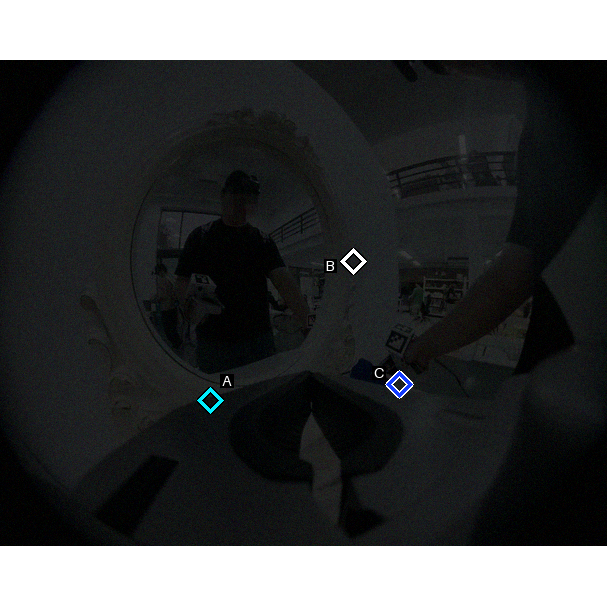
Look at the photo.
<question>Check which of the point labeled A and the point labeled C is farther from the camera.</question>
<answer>The point labeled C</answer>
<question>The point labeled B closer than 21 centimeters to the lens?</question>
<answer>No</answer>
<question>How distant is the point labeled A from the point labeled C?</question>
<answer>70.3 centimeters</answer>
